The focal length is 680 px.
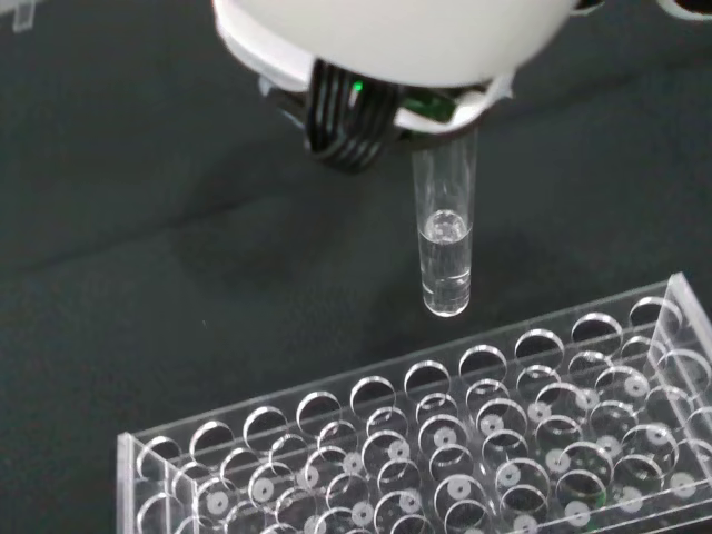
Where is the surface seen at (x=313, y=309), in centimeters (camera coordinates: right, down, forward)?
(-2.8, 2.5, 40.8)

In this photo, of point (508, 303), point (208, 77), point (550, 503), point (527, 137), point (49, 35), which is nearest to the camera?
point (550, 503)

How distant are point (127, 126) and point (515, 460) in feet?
1.276

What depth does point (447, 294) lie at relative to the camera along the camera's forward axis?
1.154 ft

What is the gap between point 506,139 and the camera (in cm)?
44.7

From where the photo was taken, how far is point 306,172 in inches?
18.52

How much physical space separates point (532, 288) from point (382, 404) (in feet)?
0.355

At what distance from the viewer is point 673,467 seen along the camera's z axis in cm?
31.3

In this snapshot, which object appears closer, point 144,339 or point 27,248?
point 144,339

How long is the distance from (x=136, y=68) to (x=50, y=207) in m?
0.147

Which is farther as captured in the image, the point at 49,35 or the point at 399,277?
the point at 49,35

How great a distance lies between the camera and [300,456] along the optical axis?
0.348m

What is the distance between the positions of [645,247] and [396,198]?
0.152 m

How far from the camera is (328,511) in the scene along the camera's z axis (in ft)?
1.102

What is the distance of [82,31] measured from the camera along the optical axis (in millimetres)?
624

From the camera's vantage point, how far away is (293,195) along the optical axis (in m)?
0.462

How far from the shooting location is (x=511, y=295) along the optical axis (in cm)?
38.4

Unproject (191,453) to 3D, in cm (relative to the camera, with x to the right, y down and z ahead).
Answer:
(-8.3, 9.2, 34.0)

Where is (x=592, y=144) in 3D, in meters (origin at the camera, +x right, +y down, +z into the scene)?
(0.147, -0.078, 0.430)

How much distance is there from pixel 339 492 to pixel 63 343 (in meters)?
0.212

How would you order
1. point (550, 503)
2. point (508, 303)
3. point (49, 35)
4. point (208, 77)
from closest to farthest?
point (550, 503) → point (508, 303) → point (208, 77) → point (49, 35)

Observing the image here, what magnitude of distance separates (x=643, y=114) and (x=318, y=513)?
312 mm

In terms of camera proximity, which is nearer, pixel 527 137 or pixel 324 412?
pixel 324 412
